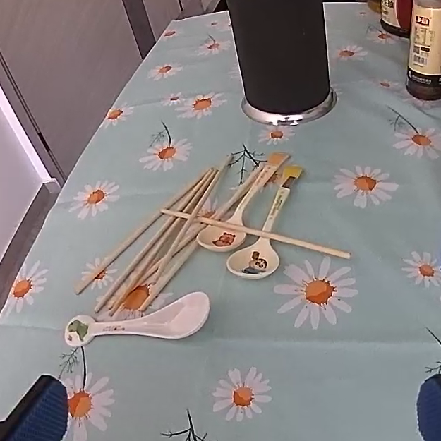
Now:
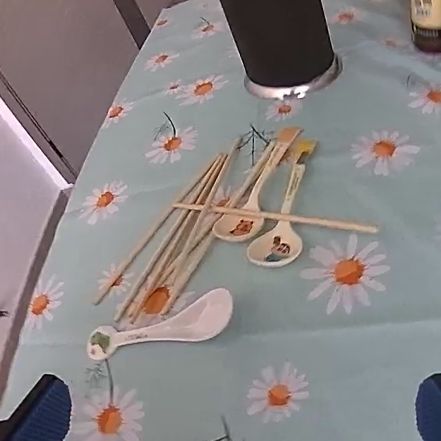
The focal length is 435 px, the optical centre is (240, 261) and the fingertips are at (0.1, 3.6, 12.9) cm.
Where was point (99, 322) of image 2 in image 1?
[78, 311]
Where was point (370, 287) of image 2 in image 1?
[337, 307]
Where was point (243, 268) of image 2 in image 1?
[221, 276]
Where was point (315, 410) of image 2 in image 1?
[275, 413]
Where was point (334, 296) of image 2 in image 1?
[303, 312]
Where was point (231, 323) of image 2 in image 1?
[205, 325]
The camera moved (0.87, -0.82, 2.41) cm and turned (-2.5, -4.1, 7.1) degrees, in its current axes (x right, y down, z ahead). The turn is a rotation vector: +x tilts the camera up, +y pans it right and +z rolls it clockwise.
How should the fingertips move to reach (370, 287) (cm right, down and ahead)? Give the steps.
Same point in image 1: (337, 307)
Lens distortion: small
Corrected for the turn = (337, 307) rotated by (2.5, 4.1, -7.1) degrees = (374, 274)
Parallax in y = 274 − 287 = -13 px
Pixels from centre = 274 − 261 = 13 px
Depth = (focal length × move down − pixels from centre × move ahead) ÷ parallax = (435 × (-0.82) − 13 × 2.41) ÷ (-13) = (-356.7 − 31.33) ÷ (-13) = -388.03 ÷ (-13) = 29.8 cm
Right of the camera ≈ 9.2 cm
Down from the camera ≈ 1.8 cm
From the fingertips = (right, down, depth) − fingertips = (9.2, 1.8, 29.8) − (0.1, 3.6, 12.9) = (9.1, -1.8, 16.9) cm
Between the fingers? no
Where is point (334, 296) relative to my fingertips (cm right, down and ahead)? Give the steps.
Same point in image 1: (303, 312)
Lens distortion: small
Corrected for the turn = (303, 312) rotated by (2.5, 4.1, -7.1) degrees = (340, 283)
Parallax in y = 283 − 296 = -13 px
Pixels from centre = 283 − 261 = 22 px
Depth = (focal length × move down − pixels from centre × move ahead) ÷ parallax = (435 × (-0.82) − 22 × 2.41) ÷ (-13) = (-356.7 − 53.02) ÷ (-13) = -409.72 ÷ (-13) = 31.5 cm
Right of the camera ≈ 7.0 cm
Down from the camera ≈ 2.6 cm
From the fingertips = (right, down, depth) − fingertips = (7.0, 2.6, 31.5) − (0.1, 3.6, 12.9) = (6.9, -1.0, 18.6) cm
Between the fingers? no
